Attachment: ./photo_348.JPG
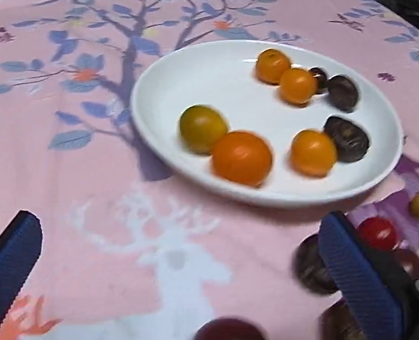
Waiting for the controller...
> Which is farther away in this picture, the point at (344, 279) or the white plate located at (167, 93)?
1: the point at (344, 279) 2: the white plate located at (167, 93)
2
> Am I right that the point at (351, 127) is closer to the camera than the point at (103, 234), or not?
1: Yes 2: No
2
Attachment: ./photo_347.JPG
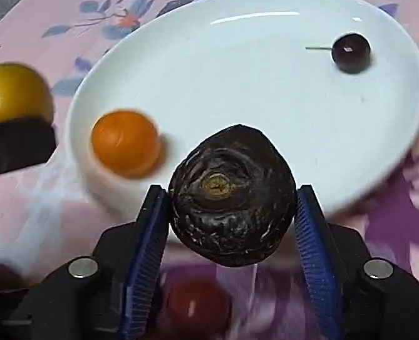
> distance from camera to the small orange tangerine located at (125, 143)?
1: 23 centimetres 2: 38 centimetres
1
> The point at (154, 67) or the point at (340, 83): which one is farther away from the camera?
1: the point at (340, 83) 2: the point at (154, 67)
2
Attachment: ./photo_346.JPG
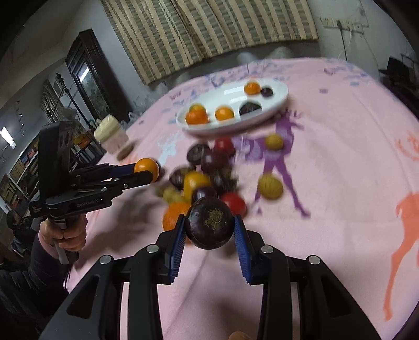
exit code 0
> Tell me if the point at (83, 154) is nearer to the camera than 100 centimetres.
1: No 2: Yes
1
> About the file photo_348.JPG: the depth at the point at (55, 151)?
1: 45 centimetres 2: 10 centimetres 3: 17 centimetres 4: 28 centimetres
4
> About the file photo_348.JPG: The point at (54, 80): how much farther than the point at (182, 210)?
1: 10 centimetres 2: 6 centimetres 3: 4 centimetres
1
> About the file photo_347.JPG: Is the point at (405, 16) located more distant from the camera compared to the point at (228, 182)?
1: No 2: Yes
2
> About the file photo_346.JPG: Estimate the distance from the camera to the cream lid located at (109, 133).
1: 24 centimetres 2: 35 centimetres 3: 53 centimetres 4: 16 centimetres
2
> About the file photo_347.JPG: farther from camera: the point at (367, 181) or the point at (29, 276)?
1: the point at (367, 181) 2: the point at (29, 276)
2
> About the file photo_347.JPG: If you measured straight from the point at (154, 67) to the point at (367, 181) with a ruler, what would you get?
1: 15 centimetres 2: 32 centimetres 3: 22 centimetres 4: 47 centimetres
3
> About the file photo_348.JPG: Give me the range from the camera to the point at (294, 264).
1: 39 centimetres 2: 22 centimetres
2
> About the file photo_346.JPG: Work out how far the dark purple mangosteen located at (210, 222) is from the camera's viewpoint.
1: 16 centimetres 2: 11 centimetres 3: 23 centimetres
2
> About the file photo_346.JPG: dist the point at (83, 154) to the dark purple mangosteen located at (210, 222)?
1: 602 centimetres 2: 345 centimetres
2
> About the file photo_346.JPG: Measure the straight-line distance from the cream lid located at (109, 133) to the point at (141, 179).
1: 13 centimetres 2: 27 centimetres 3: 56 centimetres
2
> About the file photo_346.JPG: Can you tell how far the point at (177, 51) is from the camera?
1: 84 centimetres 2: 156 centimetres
1
